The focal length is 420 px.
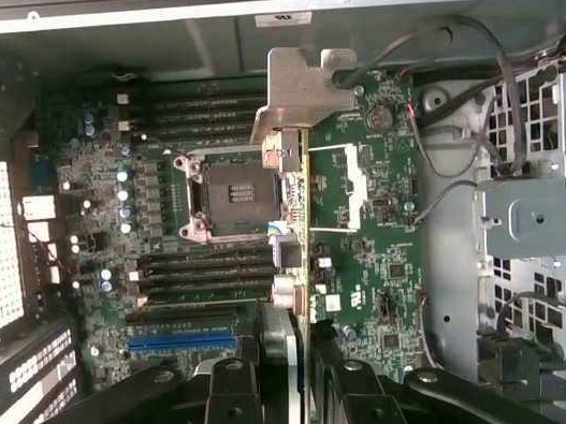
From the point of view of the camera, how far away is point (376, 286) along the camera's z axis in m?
0.350

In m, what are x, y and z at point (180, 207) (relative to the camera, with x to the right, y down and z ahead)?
(-0.082, -0.003, 0.335)

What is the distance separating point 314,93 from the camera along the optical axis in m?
0.118

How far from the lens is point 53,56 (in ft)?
0.827

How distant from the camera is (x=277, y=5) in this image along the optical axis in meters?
0.186

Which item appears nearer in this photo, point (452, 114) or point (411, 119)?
point (411, 119)

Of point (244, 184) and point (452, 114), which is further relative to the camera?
point (452, 114)

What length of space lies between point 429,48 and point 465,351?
25.3 cm

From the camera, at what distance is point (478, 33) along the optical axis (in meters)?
0.270

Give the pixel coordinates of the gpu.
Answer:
(365,234)

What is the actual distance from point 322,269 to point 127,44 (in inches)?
8.30

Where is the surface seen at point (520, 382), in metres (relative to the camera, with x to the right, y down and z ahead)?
(0.156, 0.112, 0.284)

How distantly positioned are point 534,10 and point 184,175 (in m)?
0.253

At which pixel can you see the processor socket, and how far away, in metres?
[231, 196], 0.335 metres

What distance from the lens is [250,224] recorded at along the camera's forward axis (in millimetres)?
338

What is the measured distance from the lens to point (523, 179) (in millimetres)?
289

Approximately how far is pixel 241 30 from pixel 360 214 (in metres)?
0.142

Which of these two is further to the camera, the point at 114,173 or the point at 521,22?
the point at 114,173

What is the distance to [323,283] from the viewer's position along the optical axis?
1.104 ft
